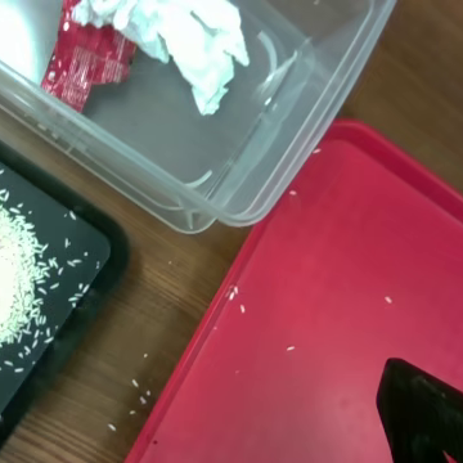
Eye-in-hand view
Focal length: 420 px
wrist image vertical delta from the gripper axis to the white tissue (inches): 2.8 up
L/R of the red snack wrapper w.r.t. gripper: left
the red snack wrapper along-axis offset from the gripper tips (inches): 9.4
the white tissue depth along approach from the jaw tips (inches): 10.0
